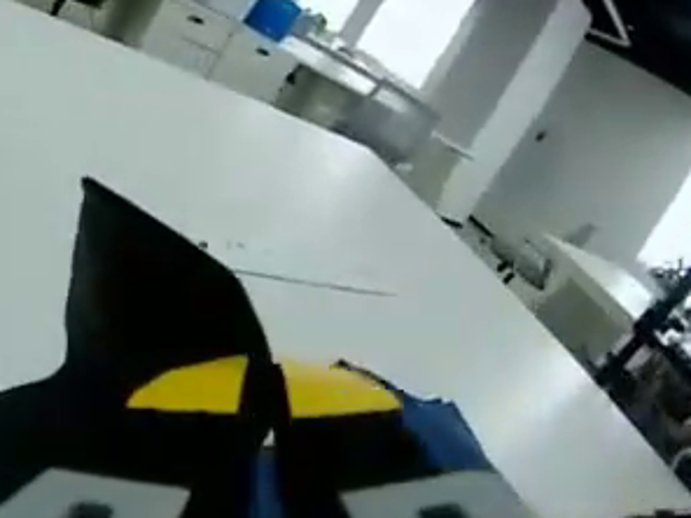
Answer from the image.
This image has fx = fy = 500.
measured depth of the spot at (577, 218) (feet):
15.9
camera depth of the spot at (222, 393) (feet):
0.3
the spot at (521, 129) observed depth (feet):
15.6
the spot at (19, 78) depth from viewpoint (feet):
1.5
